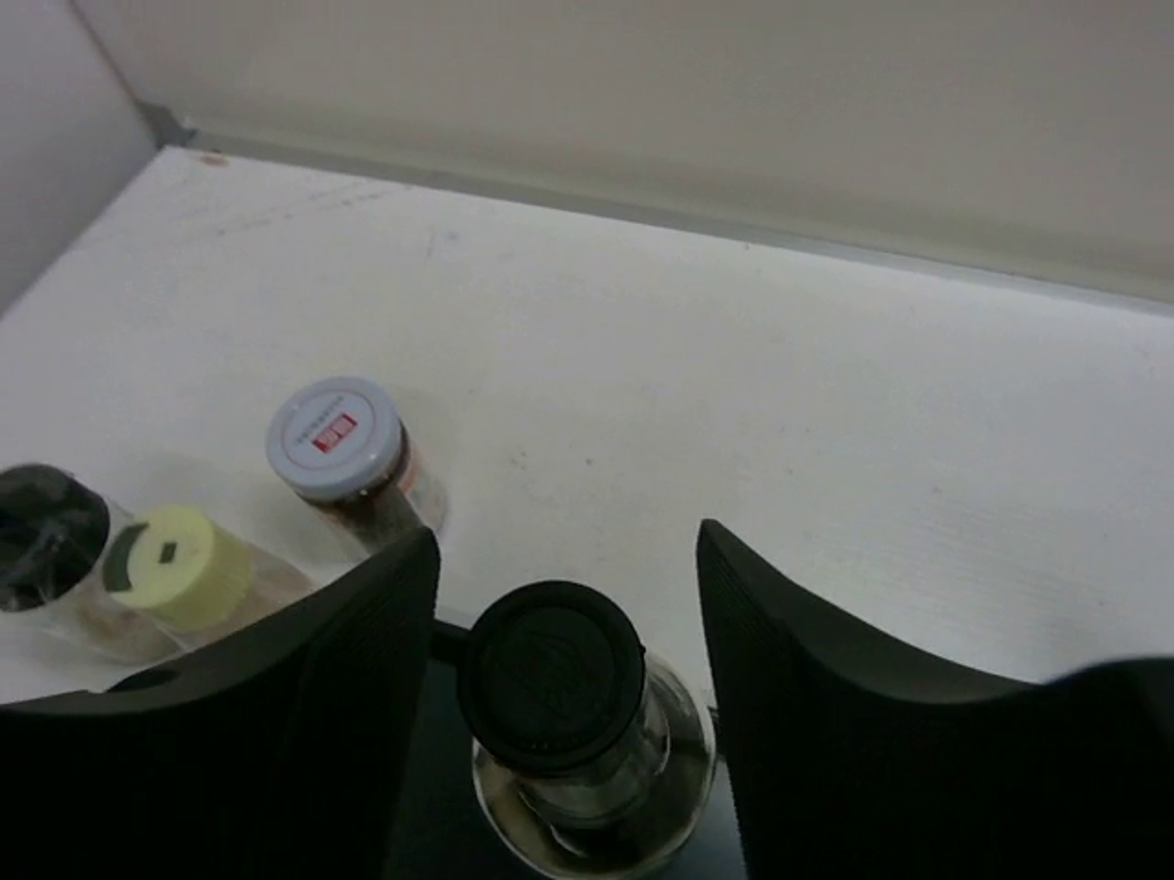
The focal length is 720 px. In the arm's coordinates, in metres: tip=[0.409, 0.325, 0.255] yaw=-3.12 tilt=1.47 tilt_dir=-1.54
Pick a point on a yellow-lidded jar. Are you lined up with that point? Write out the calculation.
Yellow-lidded jar: pixel (175, 558)
Where the gripper would land, going straight down: (628, 758)
Error right in the image ≈ -0.178 m
Error up in the image ≈ 0.061 m
Image right, in the arm's axes = (cos(yaw), sin(yaw)) = (cos(-3.12), sin(-3.12)) = (-1.000, -0.022)
Image up, in the arm's axes = (-sin(yaw), cos(yaw)) = (0.022, -1.000)
Move = error right * image right + error up * image up = -0.178 * (-1.000, -0.022) + 0.061 * (0.022, -1.000) = (0.179, -0.057) m
New position = tip + move = (0.409, 0.325) + (0.179, -0.057) = (0.588, 0.268) m
Distance to move = sqrt(0.179^2 + (-0.057)^2) = 0.188 m
Lined up (within 0.02 m)? 0.188 >= 0.02, so no
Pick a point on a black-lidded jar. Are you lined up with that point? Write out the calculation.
Black-lidded jar: pixel (39, 534)
Where the gripper would land, going straight down: (628, 758)
Error right in the image ≈ -0.241 m
Error up in the image ≈ 0.073 m
Image right, in the arm's axes = (cos(yaw), sin(yaw)) = (cos(-3.12), sin(-3.12)) = (-1.000, -0.022)
Image up, in the arm's axes = (-sin(yaw), cos(yaw)) = (0.022, -1.000)
Move = error right * image right + error up * image up = -0.241 * (-1.000, -0.022) + 0.073 * (0.022, -1.000) = (0.243, -0.068) m
New position = tip + move = (0.409, 0.325) + (0.243, -0.068) = (0.652, 0.257) m
Distance to move = sqrt(0.243^2 + (-0.068)^2) = 0.252 m
Lined up (within 0.02 m)? 0.252 >= 0.02, so no
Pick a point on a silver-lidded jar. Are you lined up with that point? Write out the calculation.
Silver-lidded jar: pixel (334, 440)
Where the gripper would land, going straight down: (628, 758)
Error right in the image ≈ -0.124 m
Error up in the image ≈ 0.122 m
Image right, in the arm's axes = (cos(yaw), sin(yaw)) = (cos(-3.12), sin(-3.12)) = (-1.000, -0.022)
Image up, in the arm's axes = (-sin(yaw), cos(yaw)) = (0.022, -1.000)
Move = error right * image right + error up * image up = -0.124 * (-1.000, -0.022) + 0.122 * (0.022, -1.000) = (0.127, -0.119) m
New position = tip + move = (0.409, 0.325) + (0.127, -0.119) = (0.536, 0.206) m
Distance to move = sqrt(0.127^2 + (-0.119)^2) = 0.174 m
Lined up (within 0.02 m)? 0.174 >= 0.02, so no
